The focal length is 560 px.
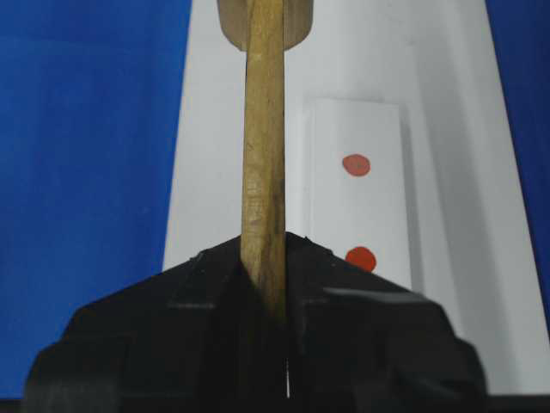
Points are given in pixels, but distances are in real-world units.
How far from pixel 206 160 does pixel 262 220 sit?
0.765 feet

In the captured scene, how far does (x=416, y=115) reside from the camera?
0.38 m

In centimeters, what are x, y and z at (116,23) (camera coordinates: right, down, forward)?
(-11.1, -13.7, 40.0)

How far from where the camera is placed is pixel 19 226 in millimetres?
331

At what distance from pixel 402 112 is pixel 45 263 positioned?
0.25 metres

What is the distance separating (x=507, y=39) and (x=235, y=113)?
0.706 feet

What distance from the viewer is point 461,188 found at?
36.1 centimetres

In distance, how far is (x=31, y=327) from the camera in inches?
12.08

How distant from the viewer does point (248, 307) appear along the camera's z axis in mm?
125

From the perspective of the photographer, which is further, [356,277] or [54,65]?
[54,65]

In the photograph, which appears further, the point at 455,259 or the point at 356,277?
the point at 455,259

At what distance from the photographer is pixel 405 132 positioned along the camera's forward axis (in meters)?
0.38

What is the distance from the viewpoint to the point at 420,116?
0.38 meters

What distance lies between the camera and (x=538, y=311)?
0.33m

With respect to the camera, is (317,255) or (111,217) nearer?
(317,255)

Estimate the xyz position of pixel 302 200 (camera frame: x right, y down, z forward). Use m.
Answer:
(0.019, -0.010, 0.348)

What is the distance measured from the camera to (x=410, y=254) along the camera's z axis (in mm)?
339

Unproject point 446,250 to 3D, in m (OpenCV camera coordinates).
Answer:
(0.107, 0.022, 0.342)

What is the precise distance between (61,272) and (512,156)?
0.974 ft

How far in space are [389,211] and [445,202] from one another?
51 millimetres
